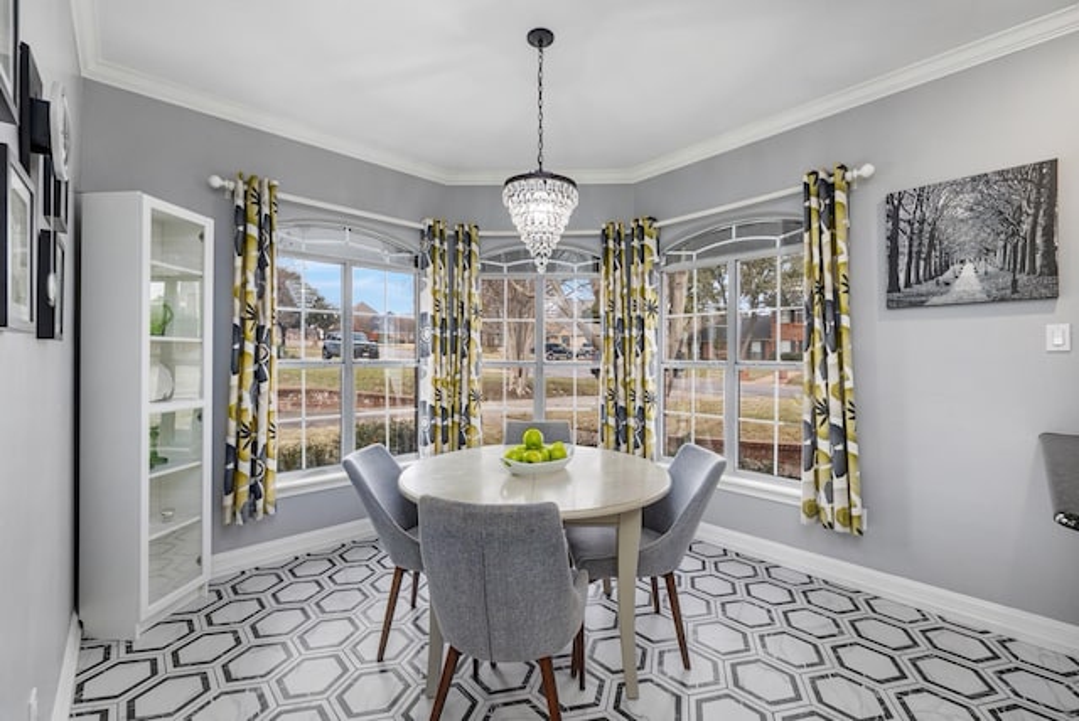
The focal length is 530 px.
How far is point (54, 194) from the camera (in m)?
1.576
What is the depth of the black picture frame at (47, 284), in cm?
149.2
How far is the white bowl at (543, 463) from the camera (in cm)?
229.3
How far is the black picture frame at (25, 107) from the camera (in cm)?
124.3
